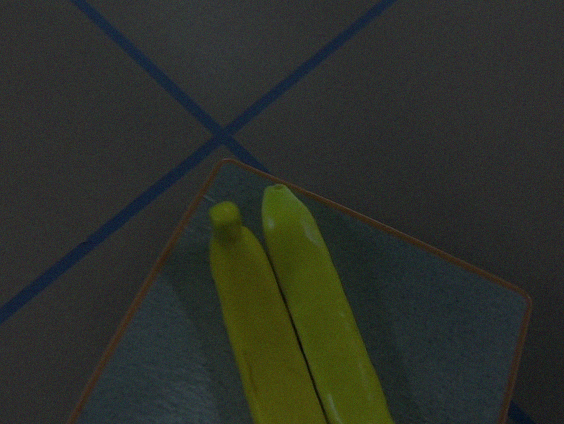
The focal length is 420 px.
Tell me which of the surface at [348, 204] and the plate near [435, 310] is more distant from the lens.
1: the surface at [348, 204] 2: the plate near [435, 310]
1
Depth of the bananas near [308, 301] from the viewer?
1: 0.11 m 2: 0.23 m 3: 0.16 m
2
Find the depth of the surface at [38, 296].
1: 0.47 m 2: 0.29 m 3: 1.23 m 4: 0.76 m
2
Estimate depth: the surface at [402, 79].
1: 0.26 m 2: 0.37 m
2
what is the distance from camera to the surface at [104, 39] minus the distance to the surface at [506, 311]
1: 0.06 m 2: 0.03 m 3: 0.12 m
3
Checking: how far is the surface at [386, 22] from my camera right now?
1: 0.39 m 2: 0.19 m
1
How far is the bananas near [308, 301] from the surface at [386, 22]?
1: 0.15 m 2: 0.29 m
2
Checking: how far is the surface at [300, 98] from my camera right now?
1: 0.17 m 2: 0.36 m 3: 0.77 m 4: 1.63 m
2
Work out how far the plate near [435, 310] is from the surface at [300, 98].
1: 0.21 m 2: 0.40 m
1
